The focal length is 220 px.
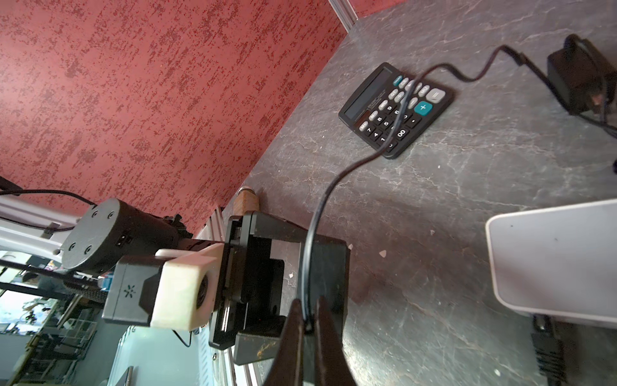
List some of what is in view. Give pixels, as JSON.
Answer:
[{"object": "cord", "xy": [333, 180]}]

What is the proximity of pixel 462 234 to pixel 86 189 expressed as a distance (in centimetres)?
82.6

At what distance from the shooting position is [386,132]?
13.10 inches

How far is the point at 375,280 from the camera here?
0.256 meters

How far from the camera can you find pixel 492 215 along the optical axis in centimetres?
20.9

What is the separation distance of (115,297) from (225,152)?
2.066 ft

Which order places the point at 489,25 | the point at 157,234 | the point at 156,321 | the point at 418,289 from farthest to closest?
the point at 489,25
the point at 418,289
the point at 157,234
the point at 156,321

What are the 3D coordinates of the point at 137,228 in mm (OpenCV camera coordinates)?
(-142, 33, 184)

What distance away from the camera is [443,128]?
289 mm

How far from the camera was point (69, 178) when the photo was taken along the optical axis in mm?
556

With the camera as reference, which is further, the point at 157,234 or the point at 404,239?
the point at 404,239

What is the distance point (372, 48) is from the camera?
1.711 ft

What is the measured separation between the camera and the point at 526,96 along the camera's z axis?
237mm

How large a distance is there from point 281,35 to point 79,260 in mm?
692

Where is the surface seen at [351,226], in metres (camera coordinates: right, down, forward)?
(0.069, 0.053, 0.317)

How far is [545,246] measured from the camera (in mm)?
157

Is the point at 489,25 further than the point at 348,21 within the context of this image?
No

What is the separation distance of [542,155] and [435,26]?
316mm
